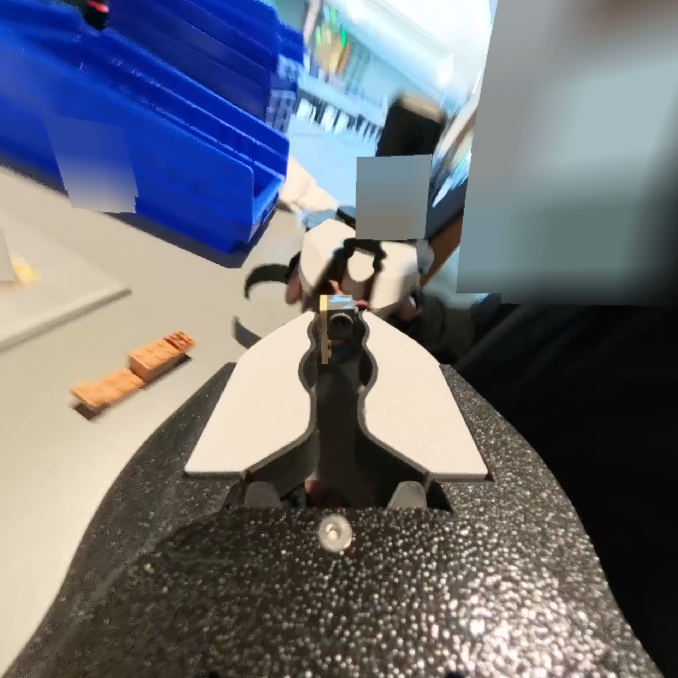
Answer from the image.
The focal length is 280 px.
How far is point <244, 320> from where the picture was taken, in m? 0.276 m.
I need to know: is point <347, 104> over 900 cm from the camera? nope
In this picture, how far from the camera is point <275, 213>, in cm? Roughly 47.4 cm.
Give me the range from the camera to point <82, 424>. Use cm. I'd say 15.9 cm.
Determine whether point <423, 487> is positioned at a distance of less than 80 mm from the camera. yep
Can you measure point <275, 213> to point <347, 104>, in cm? Somewhere around 579.8 cm.
